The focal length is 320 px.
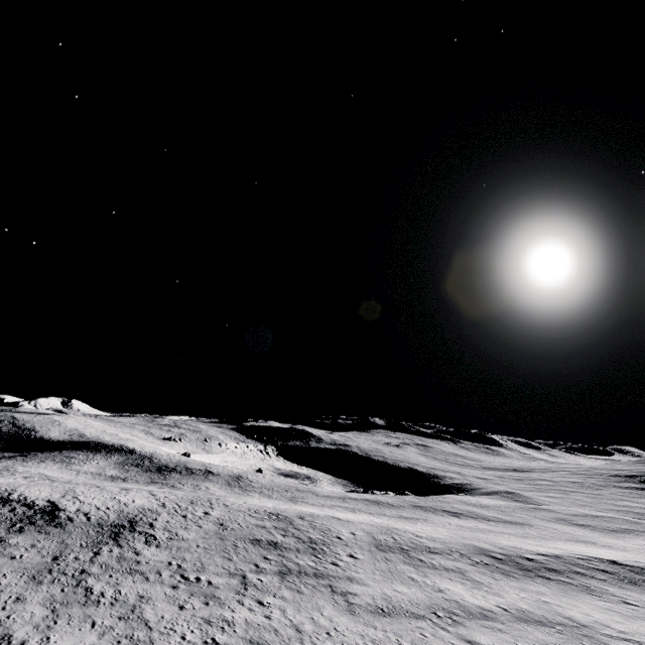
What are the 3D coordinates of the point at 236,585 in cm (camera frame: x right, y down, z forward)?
(-631, 1922, 2361)

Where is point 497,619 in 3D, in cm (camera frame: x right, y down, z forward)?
(1161, 1970, 2141)

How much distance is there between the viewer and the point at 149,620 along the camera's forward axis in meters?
18.4

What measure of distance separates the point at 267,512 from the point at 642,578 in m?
41.0

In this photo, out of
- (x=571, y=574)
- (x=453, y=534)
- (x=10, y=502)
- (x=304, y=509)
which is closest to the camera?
(x=571, y=574)

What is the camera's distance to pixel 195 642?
16.6 m

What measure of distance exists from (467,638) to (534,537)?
45265 mm

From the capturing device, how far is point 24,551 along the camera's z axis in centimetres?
2605

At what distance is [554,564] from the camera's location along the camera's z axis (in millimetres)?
33844

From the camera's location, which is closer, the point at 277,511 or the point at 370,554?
the point at 370,554

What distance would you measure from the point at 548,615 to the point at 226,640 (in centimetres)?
2202

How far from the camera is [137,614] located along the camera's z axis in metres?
19.0

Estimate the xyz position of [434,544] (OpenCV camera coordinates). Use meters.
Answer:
(13.20, 26.10, 37.88)

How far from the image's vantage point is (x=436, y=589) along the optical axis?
25.9 meters

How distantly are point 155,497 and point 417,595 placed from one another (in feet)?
121

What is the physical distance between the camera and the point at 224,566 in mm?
26656

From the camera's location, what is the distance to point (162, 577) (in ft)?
78.1

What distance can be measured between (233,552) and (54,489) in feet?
98.6

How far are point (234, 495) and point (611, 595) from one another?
62.4 meters

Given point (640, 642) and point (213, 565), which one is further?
point (213, 565)

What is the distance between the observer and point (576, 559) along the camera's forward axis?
35.9 meters

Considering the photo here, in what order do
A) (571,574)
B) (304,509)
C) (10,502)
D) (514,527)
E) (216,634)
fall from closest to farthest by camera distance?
(216,634), (571,574), (10,502), (304,509), (514,527)
